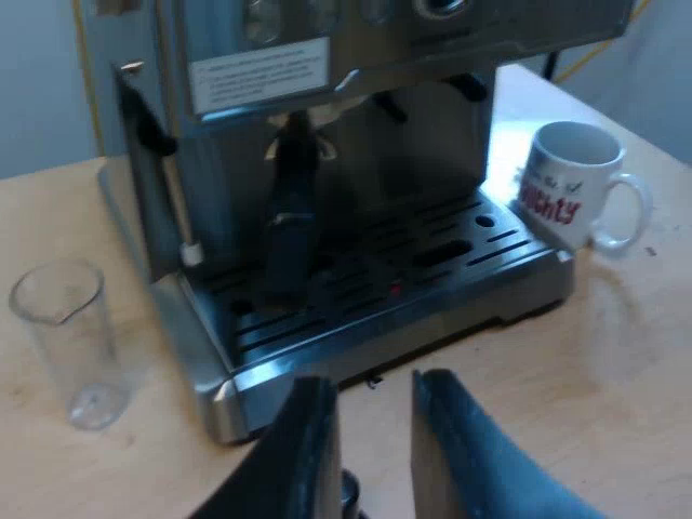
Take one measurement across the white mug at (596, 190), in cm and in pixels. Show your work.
Physical size ≈ 11.1 cm
Edge pixels: (524, 171), (651, 206)
Size in the image = √((651 - 524)² + (206 - 171)²) = 132 px
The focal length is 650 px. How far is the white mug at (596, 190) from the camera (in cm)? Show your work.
Distance from the camera = focal length × physical size / size in the image = 650 × 11.1 / 132 = 54.7 cm
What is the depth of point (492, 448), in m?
0.09
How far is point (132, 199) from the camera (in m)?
0.47
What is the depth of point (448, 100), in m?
0.53
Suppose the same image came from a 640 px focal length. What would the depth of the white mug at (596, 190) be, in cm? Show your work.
Distance from the camera = focal length × physical size / size in the image = 640 × 11.1 / 132 = 53.8 cm
